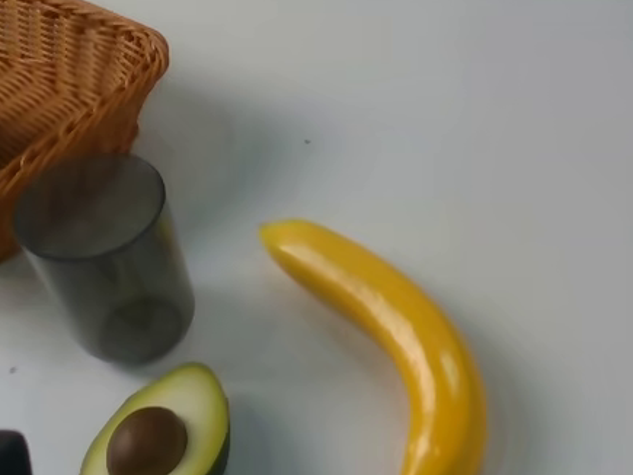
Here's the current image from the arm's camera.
Prompt: What's the distance to point 428,72 from the camera position? No need to be exact.
Response: 59 centimetres

Prompt: Distance of the basket from the lens? No need to be exact.
Response: 58 centimetres

